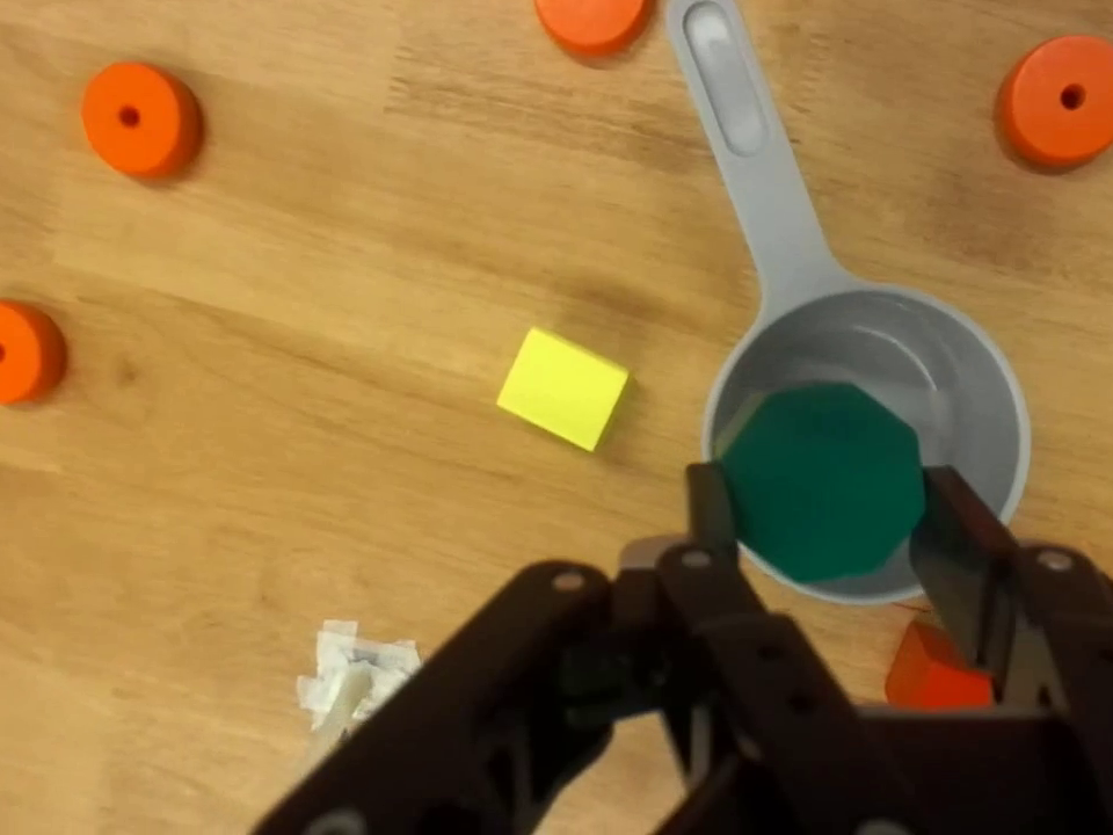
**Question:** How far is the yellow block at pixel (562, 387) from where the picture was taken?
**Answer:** 0.261 m

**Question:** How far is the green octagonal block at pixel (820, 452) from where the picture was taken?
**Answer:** 0.158 m

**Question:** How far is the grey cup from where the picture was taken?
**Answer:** 0.215 m

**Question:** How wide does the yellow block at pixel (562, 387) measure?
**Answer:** 0.035 m

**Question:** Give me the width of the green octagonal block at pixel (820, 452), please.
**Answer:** 0.037 m

